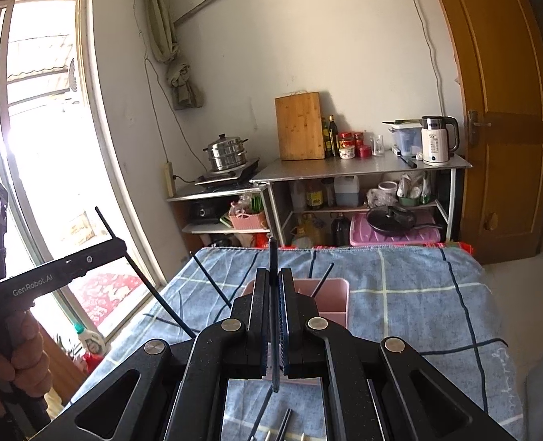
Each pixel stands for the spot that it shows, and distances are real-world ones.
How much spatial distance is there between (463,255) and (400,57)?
4.409ft

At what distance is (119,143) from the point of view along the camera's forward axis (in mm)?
1224

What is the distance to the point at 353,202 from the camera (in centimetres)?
154.3

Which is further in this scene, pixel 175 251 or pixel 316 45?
pixel 175 251

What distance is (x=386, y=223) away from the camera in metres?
1.26

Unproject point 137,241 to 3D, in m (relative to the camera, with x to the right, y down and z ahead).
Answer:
(-0.889, 0.141, 1.459)

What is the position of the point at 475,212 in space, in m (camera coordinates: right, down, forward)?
(1.198, -0.039, 1.083)

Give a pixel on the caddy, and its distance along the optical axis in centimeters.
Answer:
(336, 295), 33.4 centimeters

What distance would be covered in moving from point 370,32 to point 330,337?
5.650 feet

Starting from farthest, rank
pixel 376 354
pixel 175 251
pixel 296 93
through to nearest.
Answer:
pixel 175 251 > pixel 296 93 > pixel 376 354

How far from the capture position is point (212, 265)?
2.217 feet

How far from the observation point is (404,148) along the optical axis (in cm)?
121.9

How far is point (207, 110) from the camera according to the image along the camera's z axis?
1721 mm

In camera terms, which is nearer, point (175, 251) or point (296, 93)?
point (296, 93)

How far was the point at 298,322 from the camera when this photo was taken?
82 mm

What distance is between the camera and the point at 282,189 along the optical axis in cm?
155.3

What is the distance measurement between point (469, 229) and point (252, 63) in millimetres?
1802

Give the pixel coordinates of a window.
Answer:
[32,145]

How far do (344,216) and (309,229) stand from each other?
266mm
